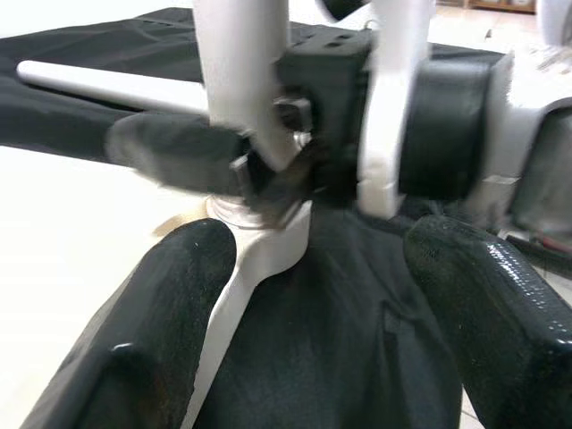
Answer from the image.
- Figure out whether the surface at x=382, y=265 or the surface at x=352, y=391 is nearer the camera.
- The surface at x=352, y=391.
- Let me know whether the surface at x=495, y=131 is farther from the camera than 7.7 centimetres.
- Yes.
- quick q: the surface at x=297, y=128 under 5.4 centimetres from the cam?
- No.
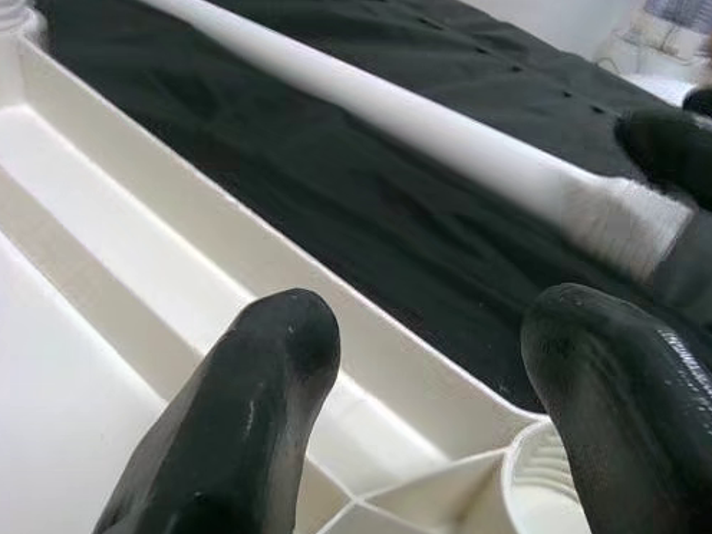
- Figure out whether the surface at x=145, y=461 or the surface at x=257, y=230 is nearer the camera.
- The surface at x=145, y=461.
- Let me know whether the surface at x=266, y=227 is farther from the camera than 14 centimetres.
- Yes.
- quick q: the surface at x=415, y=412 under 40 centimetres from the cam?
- Yes.
